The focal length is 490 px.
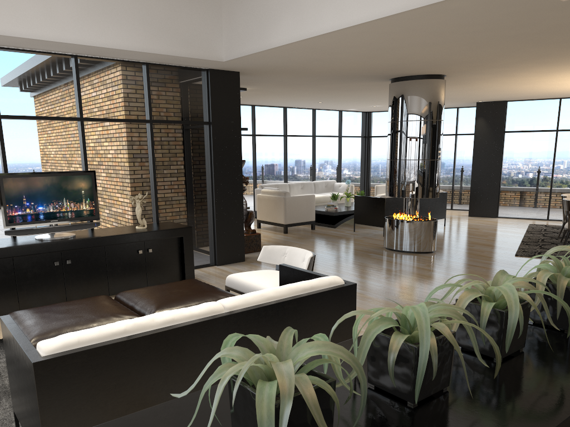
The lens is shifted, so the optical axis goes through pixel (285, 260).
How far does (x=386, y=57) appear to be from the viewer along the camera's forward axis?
235 inches

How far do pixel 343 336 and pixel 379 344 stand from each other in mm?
2248

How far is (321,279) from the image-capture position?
3277 millimetres

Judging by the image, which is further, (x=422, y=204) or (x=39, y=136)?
(x=422, y=204)

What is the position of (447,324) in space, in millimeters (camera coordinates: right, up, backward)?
(404, -159, -1220)

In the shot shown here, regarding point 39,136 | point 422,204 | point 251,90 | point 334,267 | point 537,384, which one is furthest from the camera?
point 422,204

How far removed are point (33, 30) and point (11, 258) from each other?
7.41ft

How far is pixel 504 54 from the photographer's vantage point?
5822 millimetres

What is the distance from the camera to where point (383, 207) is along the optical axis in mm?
9422

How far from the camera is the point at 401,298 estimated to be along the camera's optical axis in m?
5.56

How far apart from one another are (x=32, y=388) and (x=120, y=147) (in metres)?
4.48

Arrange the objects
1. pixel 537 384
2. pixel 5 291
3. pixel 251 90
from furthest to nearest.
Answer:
pixel 251 90 > pixel 5 291 > pixel 537 384

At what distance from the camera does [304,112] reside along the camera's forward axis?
42.3 feet

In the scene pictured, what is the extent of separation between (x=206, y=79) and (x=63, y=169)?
2263 mm

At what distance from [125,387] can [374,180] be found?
13.0 metres

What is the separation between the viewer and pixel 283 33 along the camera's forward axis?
518 centimetres

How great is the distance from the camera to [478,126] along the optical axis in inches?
462

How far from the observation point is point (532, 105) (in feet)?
36.8

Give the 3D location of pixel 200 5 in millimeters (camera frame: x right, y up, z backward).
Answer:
(-1004, 3014, -5809)

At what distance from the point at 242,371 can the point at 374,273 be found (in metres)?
6.00

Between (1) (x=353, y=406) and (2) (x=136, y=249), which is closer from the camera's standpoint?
(1) (x=353, y=406)

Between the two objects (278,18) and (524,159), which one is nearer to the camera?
(278,18)

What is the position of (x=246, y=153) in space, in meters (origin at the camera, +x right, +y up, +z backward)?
(-0.93, 2.61, -12.00)
